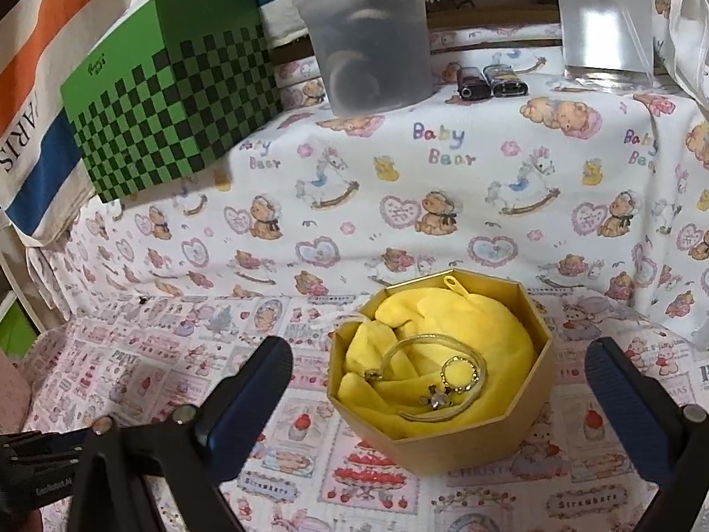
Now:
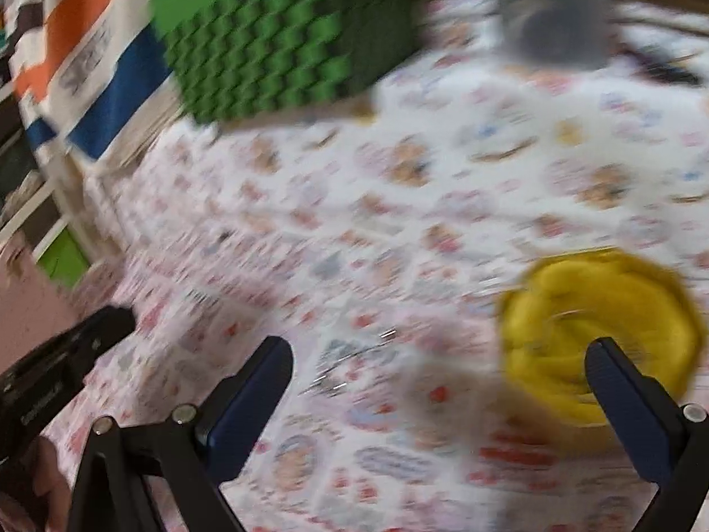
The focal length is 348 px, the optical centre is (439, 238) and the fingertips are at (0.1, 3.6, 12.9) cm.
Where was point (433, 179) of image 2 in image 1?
[285, 231]
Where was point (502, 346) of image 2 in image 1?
[333, 376]
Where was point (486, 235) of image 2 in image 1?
[344, 276]
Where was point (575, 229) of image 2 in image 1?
[424, 258]
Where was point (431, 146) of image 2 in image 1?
[278, 202]
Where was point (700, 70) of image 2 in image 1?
[536, 78]
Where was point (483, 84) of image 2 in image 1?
[308, 139]
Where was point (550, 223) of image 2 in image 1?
[399, 256]
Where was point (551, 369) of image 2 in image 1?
[393, 393]
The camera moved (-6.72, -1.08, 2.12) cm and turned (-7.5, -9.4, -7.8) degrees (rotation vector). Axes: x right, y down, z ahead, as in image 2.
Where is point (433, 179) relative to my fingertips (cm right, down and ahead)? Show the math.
Match in image 1: (285, 231)
Lens distortion: too large to triangulate
Estimated depth: about 23.7 cm
Right of the camera = (x - centre x) * depth / focal length = (433 - 439) * 23.7 / 348 = -0.4 cm
Down from the camera = (y - centre y) * depth / focal length = (179 - 238) * 23.7 / 348 = -4.0 cm
From the fingertips = (right, down, depth) - fingertips = (-0.4, -4.0, 23.7) - (0.1, 3.6, 12.9) = (-0.5, -7.6, 10.8) cm
Is that point where the fingertips would close? no
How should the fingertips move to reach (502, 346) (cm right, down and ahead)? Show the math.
Match in image 1: (333, 376)
Lens distortion: too large to triangulate
Estimated depth: about 17.0 cm
Right of the camera: about 3.2 cm
Down from the camera: about 5.5 cm
From the fingertips = (right, down, depth) - fingertips = (3.2, 5.5, 17.0) - (0.1, 3.6, 12.9) = (3.1, 1.9, 4.1) cm
Is that point where the fingertips would close? no
